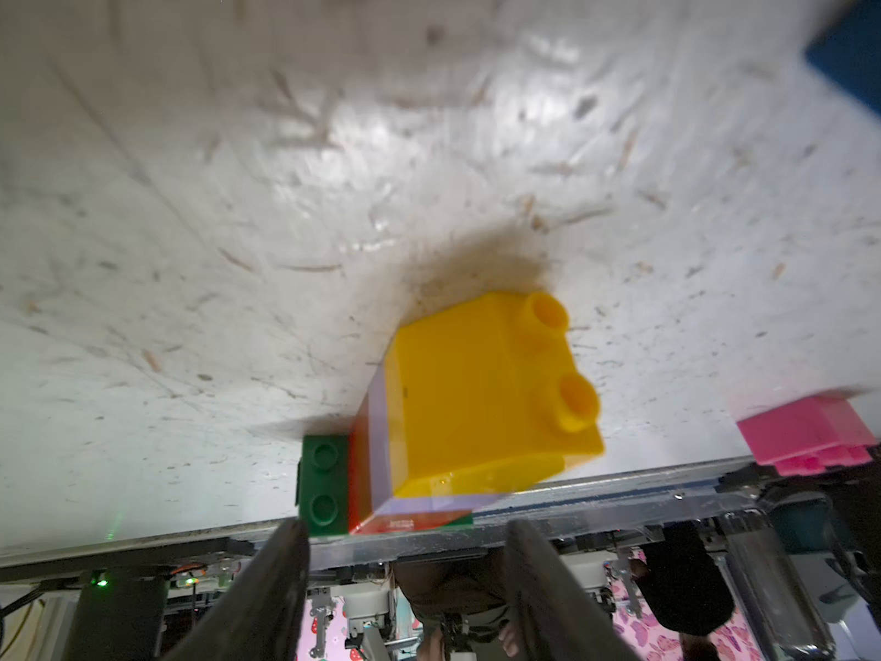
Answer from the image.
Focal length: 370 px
Is a leftward move in the image the correct choice for getting from the green base brick located at (324, 486) to the yellow sloped brick located at (476, 401)? -> No.
If the green base brick located at (324, 486) and the yellow sloped brick located at (476, 401) exchange spots in this image, where does the green base brick located at (324, 486) sit relative to the yellow sloped brick located at (476, 401), right or left? -> Right.
If the two objects were slid sideways until they lined up along the camera's line of sight, which would be blocked from view, the yellow sloped brick located at (476, 401) or the green base brick located at (324, 486)? -> The green base brick.
